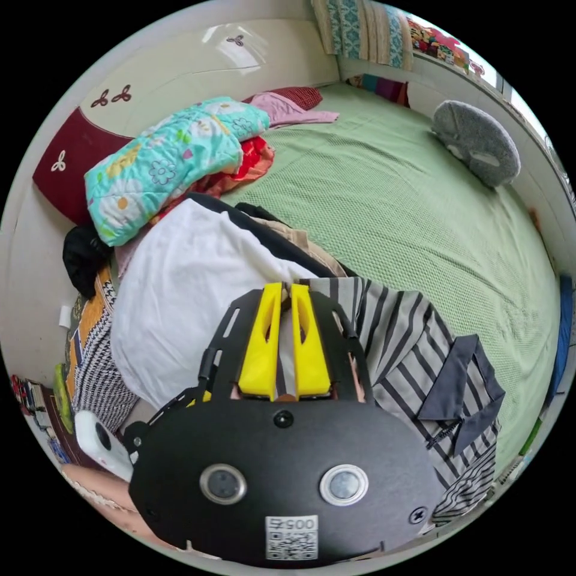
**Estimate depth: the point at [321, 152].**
39.5 centimetres

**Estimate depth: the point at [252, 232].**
20.3 centimetres

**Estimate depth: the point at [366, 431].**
4.0 centimetres

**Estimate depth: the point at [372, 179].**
34.3 centimetres

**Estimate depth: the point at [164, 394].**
19.4 centimetres

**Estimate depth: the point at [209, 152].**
29.2 centimetres

